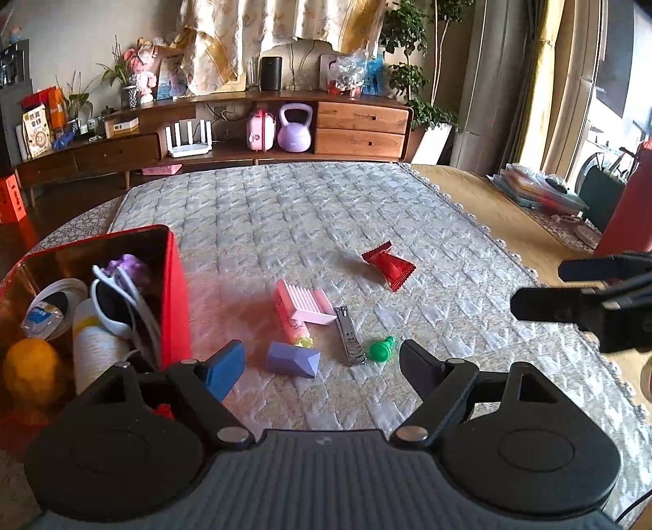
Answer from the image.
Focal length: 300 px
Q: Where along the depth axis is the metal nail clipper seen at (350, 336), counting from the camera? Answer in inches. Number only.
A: 9.5
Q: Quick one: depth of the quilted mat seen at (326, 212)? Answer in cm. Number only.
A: 40.4
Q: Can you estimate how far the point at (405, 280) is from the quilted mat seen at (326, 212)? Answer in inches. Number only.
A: 6.1
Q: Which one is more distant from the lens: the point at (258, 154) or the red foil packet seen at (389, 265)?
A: point at (258, 154)
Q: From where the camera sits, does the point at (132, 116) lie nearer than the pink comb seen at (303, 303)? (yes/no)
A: No
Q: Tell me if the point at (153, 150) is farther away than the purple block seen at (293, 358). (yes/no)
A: Yes
